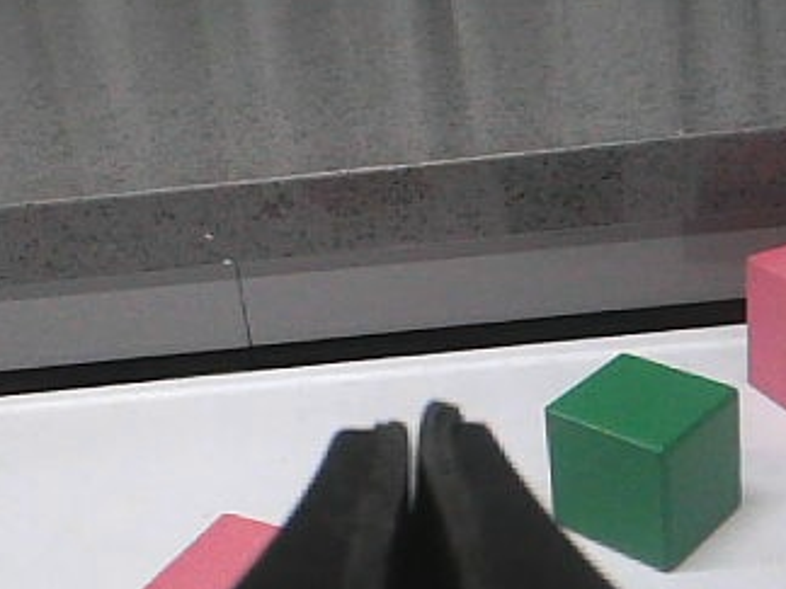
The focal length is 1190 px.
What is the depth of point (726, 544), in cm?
41.5
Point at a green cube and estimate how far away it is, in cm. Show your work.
Pixel: (641, 454)
Edge pixels: (644, 359), (644, 563)
Span in pixels = 563 − 359 = 204 px
Actual span ≈ 7.2 cm
Depth = focal length × actual span ÷ span in pixels = 1190 × 7.2 ÷ 204 = 42.0 cm
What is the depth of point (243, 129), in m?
0.612
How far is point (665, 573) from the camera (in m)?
0.405
